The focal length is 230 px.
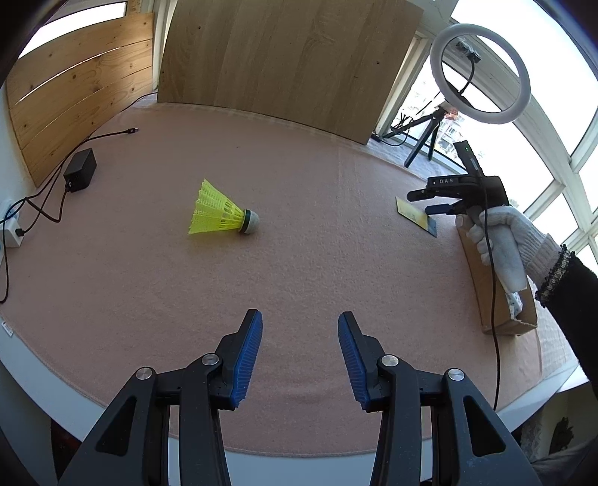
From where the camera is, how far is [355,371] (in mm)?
78

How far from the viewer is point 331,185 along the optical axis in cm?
36.4

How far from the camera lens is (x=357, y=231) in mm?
321

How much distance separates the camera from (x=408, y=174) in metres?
0.479

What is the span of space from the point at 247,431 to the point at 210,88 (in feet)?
2.044

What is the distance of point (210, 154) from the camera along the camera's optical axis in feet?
1.093

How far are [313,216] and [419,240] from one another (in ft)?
0.620

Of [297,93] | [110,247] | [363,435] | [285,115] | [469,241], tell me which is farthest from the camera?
[285,115]

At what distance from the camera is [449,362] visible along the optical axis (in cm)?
24.1

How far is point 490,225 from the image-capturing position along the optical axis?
0.835ft

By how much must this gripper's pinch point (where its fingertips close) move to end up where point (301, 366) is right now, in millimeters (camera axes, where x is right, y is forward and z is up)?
(1, 72, -72)

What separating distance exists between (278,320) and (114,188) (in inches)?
11.91

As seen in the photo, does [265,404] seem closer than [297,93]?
Yes

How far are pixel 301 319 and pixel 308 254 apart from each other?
8.2cm

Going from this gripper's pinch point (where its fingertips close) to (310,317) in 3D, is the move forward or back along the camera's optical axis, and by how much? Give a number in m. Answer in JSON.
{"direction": "forward", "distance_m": 0.103}

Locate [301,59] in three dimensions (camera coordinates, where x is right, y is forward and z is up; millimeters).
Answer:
(2, 362, 419)

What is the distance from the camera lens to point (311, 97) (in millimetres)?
426

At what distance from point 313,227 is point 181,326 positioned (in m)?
0.201

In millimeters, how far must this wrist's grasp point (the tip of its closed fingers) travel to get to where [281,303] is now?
106

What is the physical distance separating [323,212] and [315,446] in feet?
0.950

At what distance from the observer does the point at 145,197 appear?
0.255m

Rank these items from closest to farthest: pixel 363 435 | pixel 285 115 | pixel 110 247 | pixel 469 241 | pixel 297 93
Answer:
pixel 363 435, pixel 110 247, pixel 469 241, pixel 297 93, pixel 285 115

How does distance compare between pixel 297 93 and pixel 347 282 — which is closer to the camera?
pixel 347 282

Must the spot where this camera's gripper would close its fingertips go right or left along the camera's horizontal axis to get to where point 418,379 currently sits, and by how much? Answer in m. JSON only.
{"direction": "right", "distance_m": 0.043}

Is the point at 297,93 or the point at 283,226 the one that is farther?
the point at 297,93

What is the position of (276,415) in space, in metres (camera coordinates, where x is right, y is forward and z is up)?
(-0.022, 0.170, -0.145)

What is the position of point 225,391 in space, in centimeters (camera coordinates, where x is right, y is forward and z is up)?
(-2.5, 6.6, -4.6)
